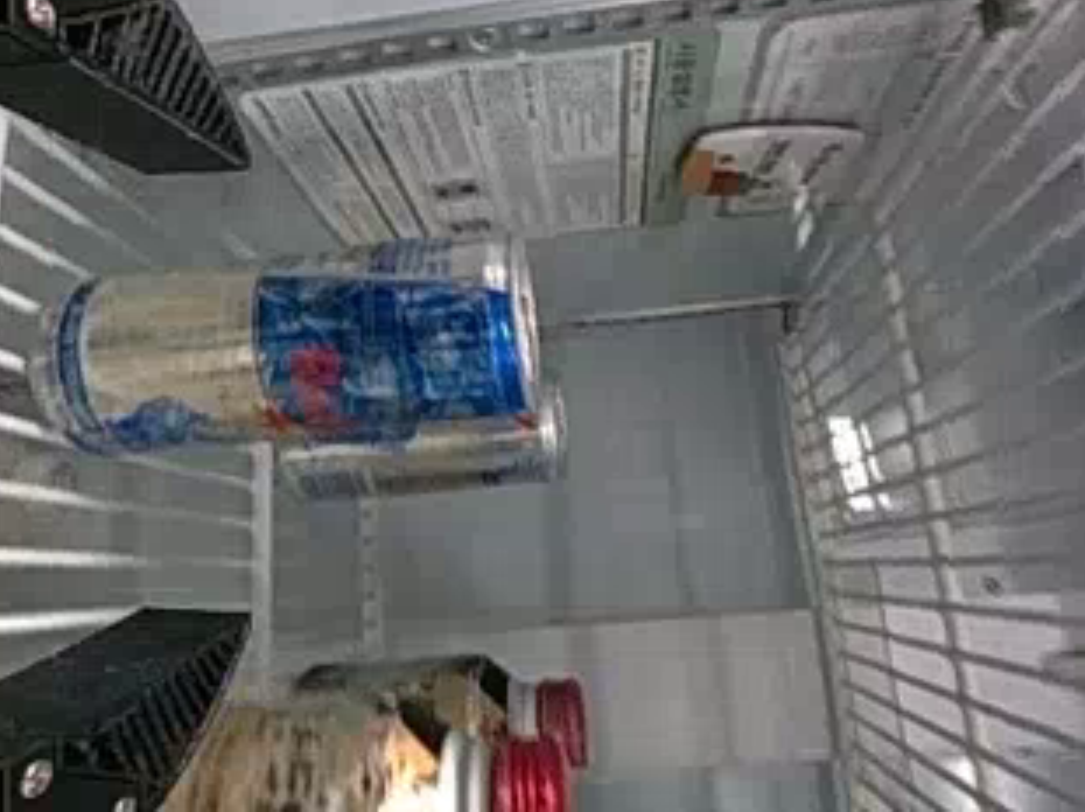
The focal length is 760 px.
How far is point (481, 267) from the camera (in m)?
0.192
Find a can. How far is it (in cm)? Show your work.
Location: (460, 453)
Endpoints: (294, 494), (563, 430)
Size in pixels = √((563 - 294)² + (494 - 430)²) = 277 px
Physical size ≈ 12.8 cm
Depth = focal length · physical size / size in pixels = 760 · 12.8 / 277 = 35.1 cm
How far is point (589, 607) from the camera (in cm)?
48.6
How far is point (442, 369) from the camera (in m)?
0.191
